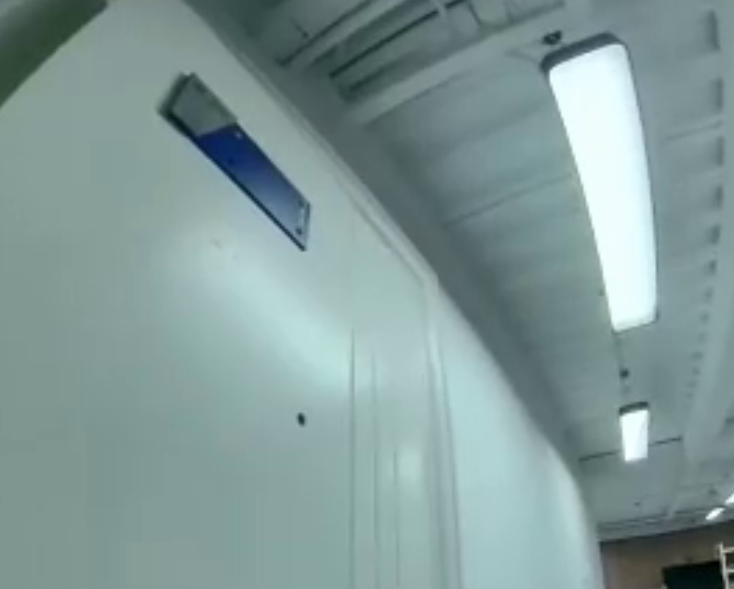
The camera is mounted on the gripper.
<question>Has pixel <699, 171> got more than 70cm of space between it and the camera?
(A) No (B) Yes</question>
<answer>(B) Yes</answer>
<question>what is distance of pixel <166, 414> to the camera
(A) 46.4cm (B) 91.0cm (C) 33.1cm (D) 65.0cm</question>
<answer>(C) 33.1cm</answer>
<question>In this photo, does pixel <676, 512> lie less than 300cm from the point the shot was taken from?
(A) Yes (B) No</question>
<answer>(B) No</answer>
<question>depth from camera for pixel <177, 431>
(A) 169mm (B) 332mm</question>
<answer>(B) 332mm</answer>
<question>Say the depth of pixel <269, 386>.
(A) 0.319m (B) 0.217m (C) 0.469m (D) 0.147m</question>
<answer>(C) 0.469m</answer>
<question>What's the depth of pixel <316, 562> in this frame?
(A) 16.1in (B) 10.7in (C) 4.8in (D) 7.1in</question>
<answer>(A) 16.1in</answer>
